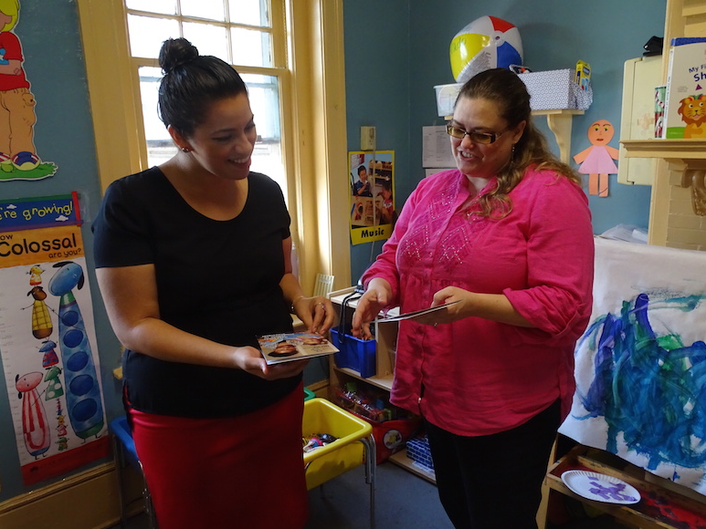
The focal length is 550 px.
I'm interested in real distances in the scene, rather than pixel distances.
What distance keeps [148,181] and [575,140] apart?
1708 millimetres

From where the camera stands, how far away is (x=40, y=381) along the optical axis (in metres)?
1.90

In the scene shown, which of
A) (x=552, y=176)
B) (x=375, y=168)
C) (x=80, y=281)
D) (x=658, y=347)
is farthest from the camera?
(x=375, y=168)

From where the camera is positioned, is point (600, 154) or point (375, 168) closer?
point (600, 154)

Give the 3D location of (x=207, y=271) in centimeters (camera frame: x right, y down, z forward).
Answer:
(-29, 1, 111)

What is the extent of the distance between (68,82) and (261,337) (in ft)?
4.08

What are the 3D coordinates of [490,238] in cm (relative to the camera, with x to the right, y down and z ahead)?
(29, -5, 114)

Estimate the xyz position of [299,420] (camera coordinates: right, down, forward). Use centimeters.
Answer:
(-13, 38, 134)

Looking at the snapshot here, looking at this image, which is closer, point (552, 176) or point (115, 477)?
point (552, 176)

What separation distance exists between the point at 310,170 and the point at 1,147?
4.10 feet

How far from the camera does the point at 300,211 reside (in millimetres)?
2631

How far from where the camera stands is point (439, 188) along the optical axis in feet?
4.39

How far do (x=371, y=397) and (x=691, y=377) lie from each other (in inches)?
55.5

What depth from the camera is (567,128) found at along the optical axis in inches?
84.5

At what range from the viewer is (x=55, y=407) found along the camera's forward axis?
1940 mm

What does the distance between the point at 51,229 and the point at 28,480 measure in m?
0.87

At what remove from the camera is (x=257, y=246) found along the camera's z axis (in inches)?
47.1

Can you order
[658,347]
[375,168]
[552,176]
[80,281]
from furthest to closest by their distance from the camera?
1. [375,168]
2. [80,281]
3. [658,347]
4. [552,176]

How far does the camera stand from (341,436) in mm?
2162

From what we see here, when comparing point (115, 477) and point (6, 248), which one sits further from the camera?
point (115, 477)

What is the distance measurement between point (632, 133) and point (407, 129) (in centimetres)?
123

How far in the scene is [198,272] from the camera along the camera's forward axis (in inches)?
43.5

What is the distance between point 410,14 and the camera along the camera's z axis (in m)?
2.74
